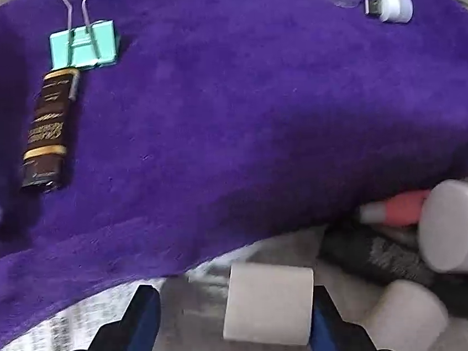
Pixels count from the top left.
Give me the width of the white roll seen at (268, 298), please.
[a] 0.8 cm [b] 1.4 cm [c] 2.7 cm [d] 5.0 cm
[c] 2.7 cm
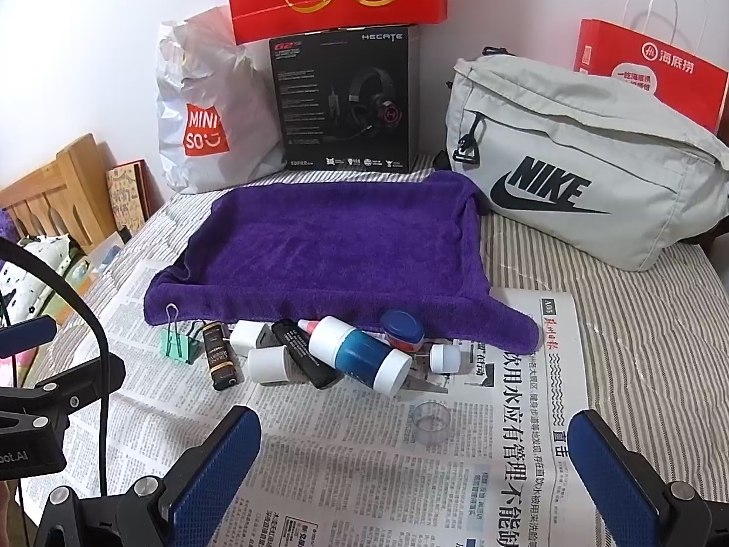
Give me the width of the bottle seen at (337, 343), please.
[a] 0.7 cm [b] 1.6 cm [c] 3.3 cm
[c] 3.3 cm
